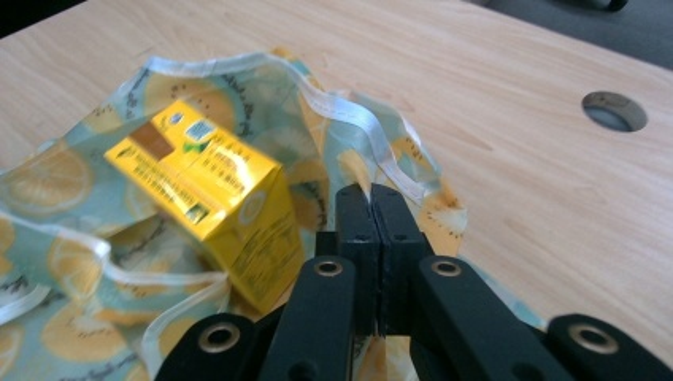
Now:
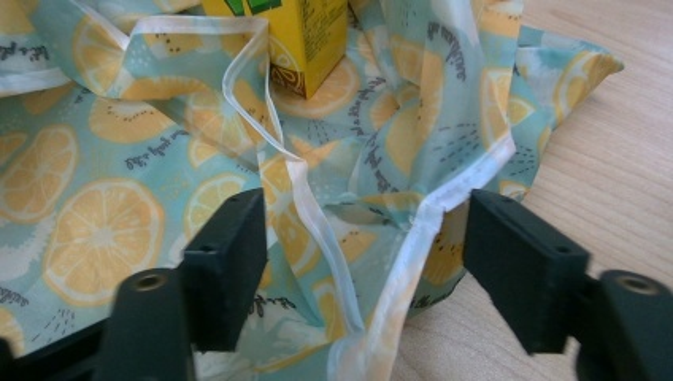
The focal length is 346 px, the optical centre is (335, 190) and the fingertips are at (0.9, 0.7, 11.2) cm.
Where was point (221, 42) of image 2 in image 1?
[183, 288]
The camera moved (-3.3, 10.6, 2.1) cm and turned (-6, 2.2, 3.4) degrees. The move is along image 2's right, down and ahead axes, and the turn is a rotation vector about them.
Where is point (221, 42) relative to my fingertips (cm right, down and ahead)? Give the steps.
Same point in image 1: (183, 288)
Lens distortion: small
Corrected for the turn = (183, 288) rotated by (6, -2.2, -3.4) degrees = (176, 260)
Disparity in y = 260 - 42 = 218 px
Pixels from centre = 260 - 190 = 70 px
Depth = (focal length × move down - pixels from centre × move ahead) / disparity = (346 × 10.6 - 70 × 2.1) / 218 = (3667.6 - 147) / 218 = 3520.6 / 218 = 16.1 cm
Right of the camera = (x - centre x) × depth / focal length = (221 - 335) × 16.1 / 346 = -5.3 cm
Down from the camera = (y - centre y) × depth / focal length = (42 - 190) × 16.1 / 346 = -6.9 cm
From the fingertips = (right, down, depth) - fingertips = (-5.3, -6.9, 16.1) - (0.9, 0.7, 11.2) = (-6.2, -7.6, 4.9) cm
Between the fingers? no
